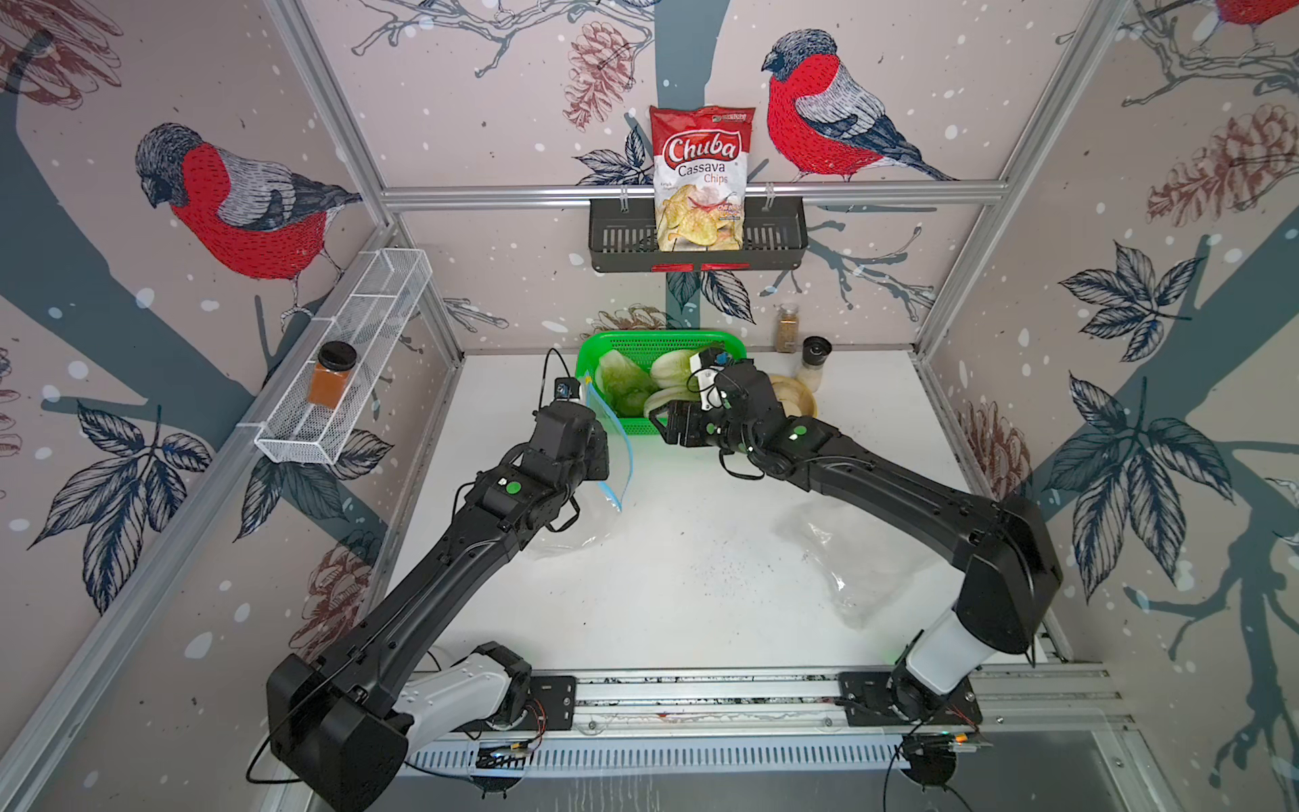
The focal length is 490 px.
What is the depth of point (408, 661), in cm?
42.5
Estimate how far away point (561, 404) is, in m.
0.603
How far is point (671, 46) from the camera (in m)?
0.803
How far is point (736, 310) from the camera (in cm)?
122.4
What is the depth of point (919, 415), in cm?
112.0
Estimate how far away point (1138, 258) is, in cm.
70.8
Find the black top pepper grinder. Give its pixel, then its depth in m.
(816, 349), 1.077 m
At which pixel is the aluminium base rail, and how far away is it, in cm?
(720, 722), 73.6 cm
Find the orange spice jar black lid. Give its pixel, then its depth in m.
(336, 359), 0.673 m
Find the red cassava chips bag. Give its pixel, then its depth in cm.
(700, 151), 86.4 cm
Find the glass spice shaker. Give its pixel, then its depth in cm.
(787, 317), 120.4 cm
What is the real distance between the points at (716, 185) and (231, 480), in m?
0.820
